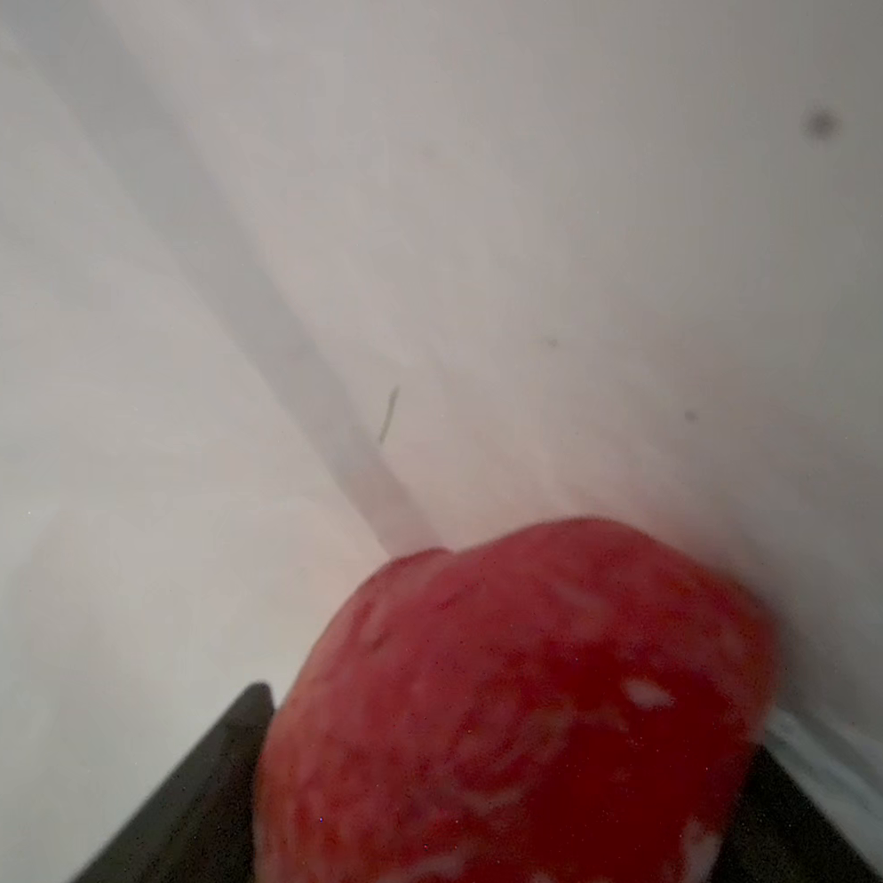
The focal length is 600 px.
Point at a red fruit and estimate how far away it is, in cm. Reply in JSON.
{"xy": [507, 750], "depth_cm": 6.5}
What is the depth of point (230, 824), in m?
0.076
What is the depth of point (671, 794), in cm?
6.7
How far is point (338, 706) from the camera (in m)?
0.073
